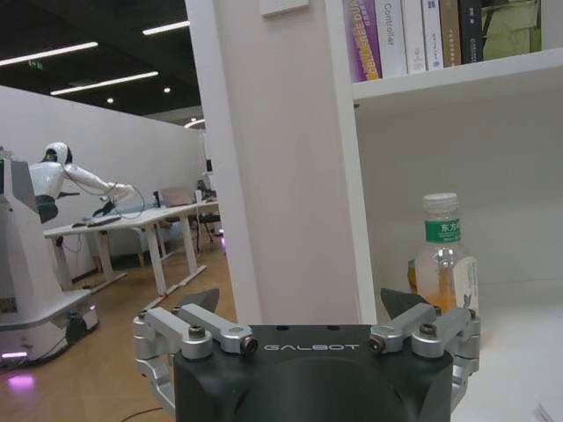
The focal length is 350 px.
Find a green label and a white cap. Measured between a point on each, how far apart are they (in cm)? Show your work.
Green label: pixel (441, 232), depth ≈ 41.7 cm
White cap: pixel (436, 202), depth ≈ 41.6 cm
Offset in the image plane ≈ 3.7 cm
Depth offset = 41.7 − 41.6 = 0.1 cm
Straight-line distance = √(offset in the image plane² + depth offset²) = √(3.7² + 0.1²) = 3.7 cm
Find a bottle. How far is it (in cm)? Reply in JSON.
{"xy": [444, 265], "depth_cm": 41.3}
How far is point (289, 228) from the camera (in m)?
0.682
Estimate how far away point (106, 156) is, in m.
4.643
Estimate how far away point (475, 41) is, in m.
0.408
